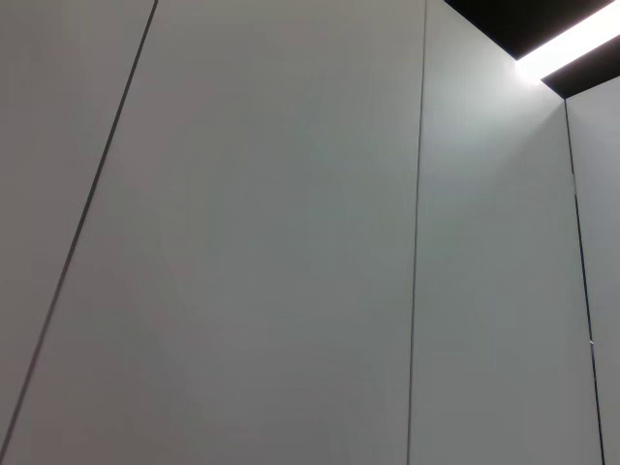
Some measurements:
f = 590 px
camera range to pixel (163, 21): 25.6 inches
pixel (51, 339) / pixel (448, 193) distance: 22.6 inches
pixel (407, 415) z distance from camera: 26.9 inches
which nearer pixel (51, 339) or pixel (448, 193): pixel (51, 339)
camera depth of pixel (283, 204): 26.3 inches
